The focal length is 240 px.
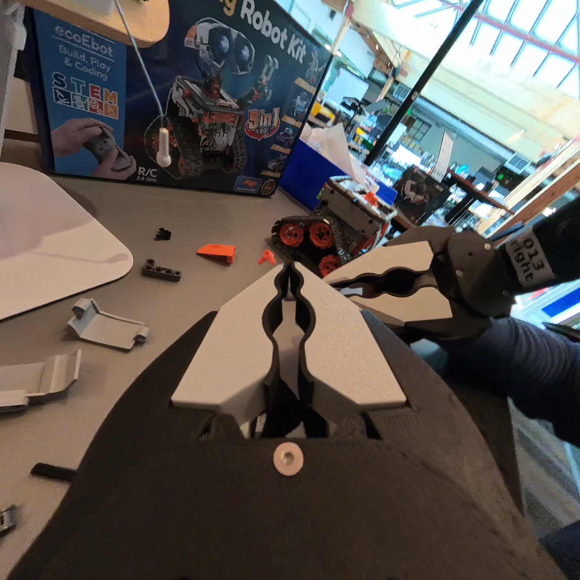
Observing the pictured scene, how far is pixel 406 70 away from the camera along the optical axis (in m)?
4.876

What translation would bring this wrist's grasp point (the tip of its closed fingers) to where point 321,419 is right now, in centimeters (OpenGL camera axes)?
(2.6, -12.1, -4.7)

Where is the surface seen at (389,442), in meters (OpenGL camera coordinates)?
(0.023, -0.035, -0.055)

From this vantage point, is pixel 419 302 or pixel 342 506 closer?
pixel 342 506

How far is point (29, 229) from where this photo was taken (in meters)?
0.195

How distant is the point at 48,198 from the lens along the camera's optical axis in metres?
0.223

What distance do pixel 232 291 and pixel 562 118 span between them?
6.305m

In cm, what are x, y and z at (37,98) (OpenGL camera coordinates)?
(-21.5, 16.3, -20.7)

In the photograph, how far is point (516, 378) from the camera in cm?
30.6

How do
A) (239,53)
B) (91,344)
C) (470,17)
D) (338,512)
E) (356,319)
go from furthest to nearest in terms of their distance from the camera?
1. (470,17)
2. (239,53)
3. (91,344)
4. (356,319)
5. (338,512)

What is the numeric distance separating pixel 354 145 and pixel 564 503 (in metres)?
3.630

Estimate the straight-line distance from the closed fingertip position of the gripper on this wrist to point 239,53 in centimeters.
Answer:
28.4

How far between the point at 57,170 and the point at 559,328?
86.0 cm

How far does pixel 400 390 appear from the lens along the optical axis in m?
0.066

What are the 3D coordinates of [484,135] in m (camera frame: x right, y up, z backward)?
(3.674, 2.926, -4.599)

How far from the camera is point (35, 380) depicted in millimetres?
137

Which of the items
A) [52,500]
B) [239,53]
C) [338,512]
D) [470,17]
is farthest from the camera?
[470,17]

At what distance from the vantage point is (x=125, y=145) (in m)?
0.268

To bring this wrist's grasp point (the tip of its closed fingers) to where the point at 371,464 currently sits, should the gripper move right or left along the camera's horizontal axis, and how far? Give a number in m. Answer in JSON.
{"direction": "right", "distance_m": 0.016}

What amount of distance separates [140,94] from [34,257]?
0.618 ft

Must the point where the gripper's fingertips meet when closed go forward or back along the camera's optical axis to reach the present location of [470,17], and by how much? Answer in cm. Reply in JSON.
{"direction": "forward", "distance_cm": 91.2}

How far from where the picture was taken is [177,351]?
0.078 metres

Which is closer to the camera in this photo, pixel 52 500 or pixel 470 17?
pixel 52 500

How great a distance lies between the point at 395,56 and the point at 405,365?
7.033 m

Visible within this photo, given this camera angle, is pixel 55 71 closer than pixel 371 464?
No

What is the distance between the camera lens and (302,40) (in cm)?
30.6

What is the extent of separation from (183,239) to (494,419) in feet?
1.382
